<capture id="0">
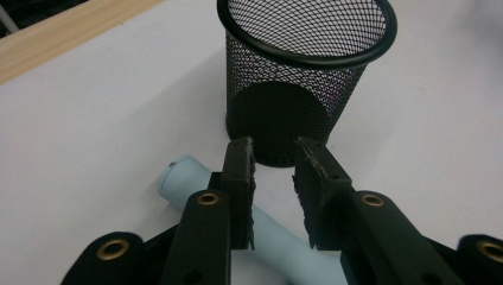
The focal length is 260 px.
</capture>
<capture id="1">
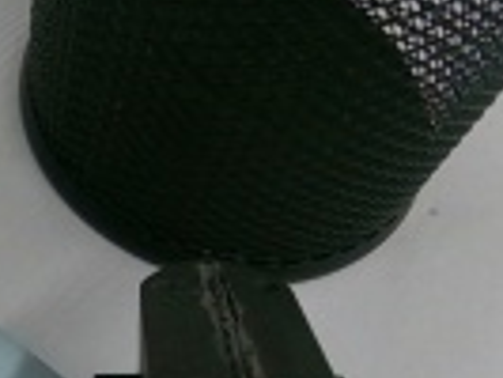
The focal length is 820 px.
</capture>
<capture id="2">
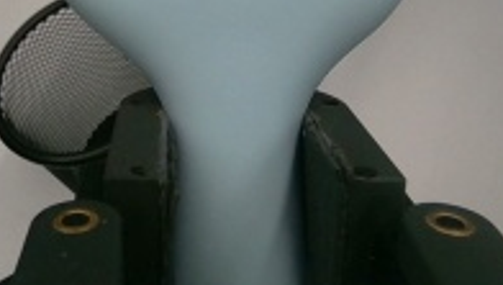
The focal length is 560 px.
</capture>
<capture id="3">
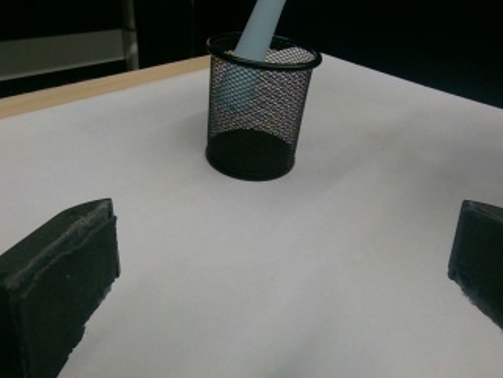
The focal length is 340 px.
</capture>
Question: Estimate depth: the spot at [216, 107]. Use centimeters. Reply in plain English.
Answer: About 27.3 centimetres.

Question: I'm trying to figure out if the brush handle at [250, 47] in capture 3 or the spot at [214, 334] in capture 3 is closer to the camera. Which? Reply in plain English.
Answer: The spot at [214, 334] in capture 3 is closest.

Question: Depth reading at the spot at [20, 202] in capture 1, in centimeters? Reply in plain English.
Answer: Around 14.7 centimetres.

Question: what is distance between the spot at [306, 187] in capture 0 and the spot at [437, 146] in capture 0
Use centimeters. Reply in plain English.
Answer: About 17.9 centimetres apart.

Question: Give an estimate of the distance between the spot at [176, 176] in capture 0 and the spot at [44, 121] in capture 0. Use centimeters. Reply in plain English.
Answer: The distance is about 13.0 centimetres.

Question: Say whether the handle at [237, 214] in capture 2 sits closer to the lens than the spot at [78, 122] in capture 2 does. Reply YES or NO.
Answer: YES.

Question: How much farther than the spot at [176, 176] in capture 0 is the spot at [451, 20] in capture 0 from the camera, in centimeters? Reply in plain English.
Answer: 16.5 centimetres more distance.

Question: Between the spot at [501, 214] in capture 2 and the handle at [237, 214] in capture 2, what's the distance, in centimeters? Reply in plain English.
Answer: About 22.7 centimetres apart.

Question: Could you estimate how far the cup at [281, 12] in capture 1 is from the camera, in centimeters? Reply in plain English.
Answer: It's 10.4 centimetres away.

